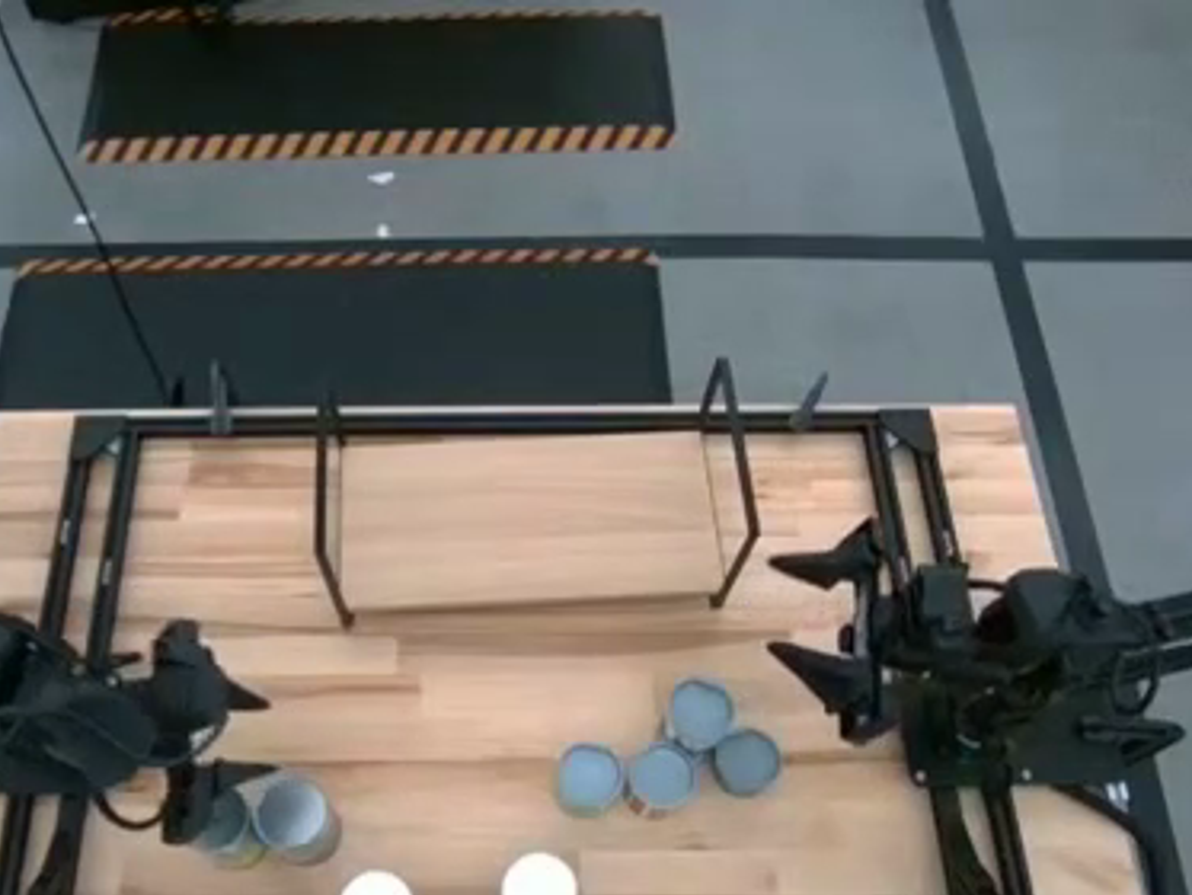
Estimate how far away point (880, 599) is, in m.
0.81
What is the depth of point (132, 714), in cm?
70.1
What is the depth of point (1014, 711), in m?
0.89
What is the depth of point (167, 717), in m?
0.77
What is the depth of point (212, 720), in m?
0.78
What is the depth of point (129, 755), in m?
0.70
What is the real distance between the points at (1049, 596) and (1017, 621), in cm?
2.8
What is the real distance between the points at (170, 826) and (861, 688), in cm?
53.3
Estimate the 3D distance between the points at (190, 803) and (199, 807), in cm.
0.8
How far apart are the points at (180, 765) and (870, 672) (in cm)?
54.8
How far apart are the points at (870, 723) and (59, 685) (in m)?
0.59
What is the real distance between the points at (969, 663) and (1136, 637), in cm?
14.9
